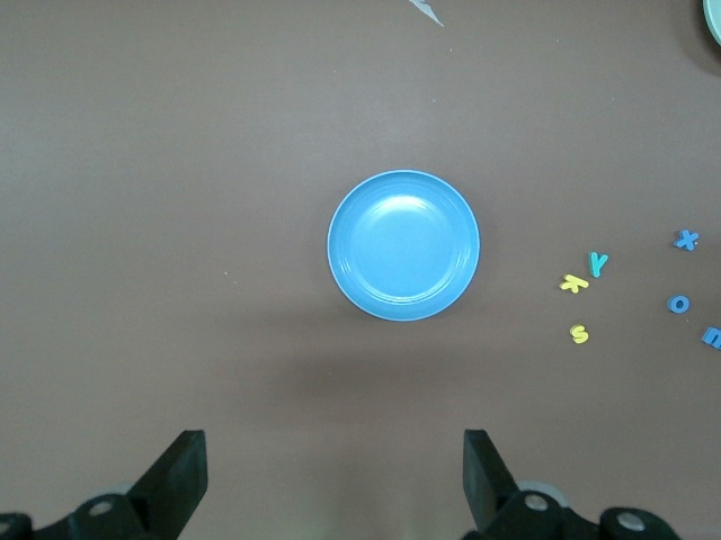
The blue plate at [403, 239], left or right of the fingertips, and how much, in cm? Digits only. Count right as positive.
6.3
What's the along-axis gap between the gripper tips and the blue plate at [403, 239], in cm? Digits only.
42.8
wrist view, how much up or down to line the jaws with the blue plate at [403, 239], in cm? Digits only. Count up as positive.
7.3
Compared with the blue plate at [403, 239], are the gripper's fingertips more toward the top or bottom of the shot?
bottom
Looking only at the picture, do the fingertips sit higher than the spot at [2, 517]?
yes
